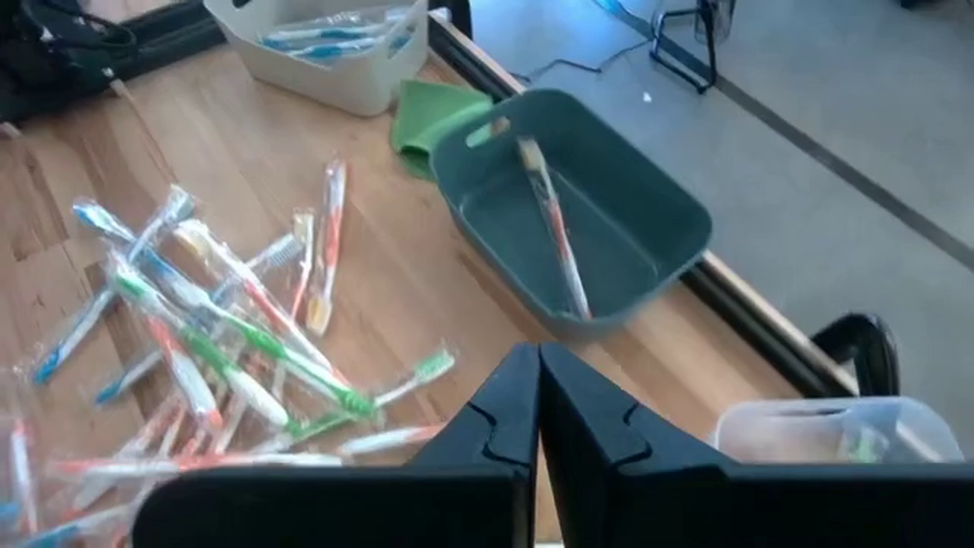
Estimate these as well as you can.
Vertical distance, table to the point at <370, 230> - 0.0 centimetres
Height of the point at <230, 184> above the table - 0.0 centimetres
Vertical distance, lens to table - 36.8 centimetres
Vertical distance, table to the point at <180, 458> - 1.8 centimetres
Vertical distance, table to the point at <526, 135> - 4.2 centimetres
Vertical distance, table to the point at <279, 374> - 2.2 centimetres
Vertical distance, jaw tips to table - 26.5 centimetres
